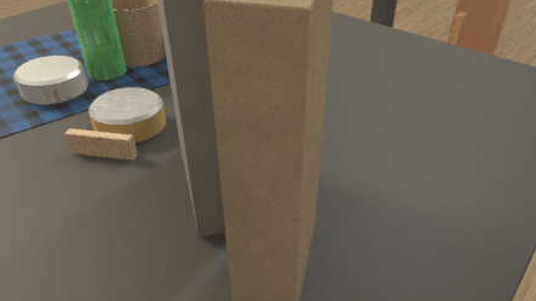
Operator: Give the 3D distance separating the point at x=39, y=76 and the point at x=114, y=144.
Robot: 0.179 m
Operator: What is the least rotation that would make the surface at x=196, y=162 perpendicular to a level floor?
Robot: 0 degrees
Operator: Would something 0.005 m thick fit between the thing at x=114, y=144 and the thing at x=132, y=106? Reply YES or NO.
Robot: YES
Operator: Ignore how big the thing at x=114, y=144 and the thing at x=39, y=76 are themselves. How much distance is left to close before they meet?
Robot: 0.107 m
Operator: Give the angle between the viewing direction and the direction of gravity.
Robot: 55 degrees
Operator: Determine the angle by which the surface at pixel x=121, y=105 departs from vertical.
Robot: 90 degrees
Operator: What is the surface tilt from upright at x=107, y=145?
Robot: 0 degrees
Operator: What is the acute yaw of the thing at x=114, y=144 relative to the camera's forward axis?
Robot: 79 degrees
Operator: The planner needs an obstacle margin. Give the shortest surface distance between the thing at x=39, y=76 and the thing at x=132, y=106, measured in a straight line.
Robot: 0.065 m
